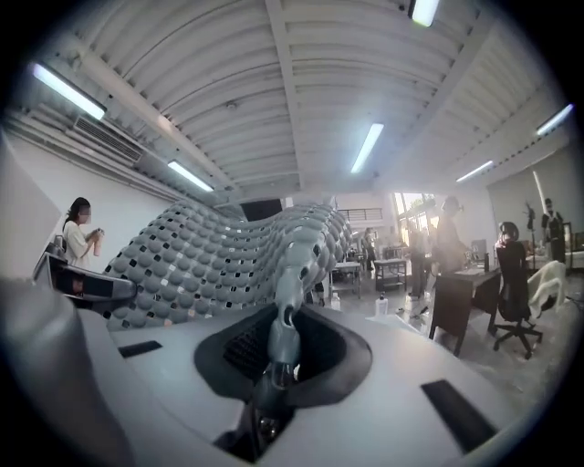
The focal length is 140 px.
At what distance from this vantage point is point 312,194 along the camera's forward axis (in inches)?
131.45

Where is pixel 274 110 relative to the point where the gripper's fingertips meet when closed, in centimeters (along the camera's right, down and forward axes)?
(-19.5, -158.9, 123.0)

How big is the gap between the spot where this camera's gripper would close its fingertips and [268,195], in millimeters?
3502

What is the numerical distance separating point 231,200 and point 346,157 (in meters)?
3.014

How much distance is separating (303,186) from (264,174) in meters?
0.966

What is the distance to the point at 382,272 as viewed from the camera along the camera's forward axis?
9.343ft

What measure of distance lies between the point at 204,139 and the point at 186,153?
378mm

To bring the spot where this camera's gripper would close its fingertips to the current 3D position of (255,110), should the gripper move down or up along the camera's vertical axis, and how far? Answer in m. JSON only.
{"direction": "up", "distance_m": 1.579}

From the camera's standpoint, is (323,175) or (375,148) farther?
(323,175)

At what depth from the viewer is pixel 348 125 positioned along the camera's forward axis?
1547 mm

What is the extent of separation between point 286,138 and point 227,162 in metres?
1.188

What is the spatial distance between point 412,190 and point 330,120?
10.752 feet

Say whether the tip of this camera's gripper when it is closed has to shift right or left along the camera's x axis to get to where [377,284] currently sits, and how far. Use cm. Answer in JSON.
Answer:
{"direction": "right", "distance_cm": 206.0}

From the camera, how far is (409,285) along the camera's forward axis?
266.9 cm

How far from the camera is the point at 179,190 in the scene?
2720 mm

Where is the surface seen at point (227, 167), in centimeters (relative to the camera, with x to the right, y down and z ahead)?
(-122.8, -134.0, 238.5)

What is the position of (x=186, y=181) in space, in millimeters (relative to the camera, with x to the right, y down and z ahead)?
(-2302, -1198, 2506)

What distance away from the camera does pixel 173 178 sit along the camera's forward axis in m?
2.275

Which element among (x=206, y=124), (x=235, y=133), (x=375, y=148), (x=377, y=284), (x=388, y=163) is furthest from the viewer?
(x=377, y=284)

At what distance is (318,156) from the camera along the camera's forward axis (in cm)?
227.3

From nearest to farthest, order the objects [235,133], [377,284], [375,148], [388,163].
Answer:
[235,133]
[375,148]
[388,163]
[377,284]

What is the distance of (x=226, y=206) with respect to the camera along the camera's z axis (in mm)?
3897

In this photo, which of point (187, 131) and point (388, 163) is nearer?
point (187, 131)

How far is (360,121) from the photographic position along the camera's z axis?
4.760ft

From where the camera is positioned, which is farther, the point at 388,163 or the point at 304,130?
the point at 388,163

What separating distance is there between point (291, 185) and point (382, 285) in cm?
327.7

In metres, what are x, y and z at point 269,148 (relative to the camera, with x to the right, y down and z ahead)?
(-0.344, -1.438, 2.016)
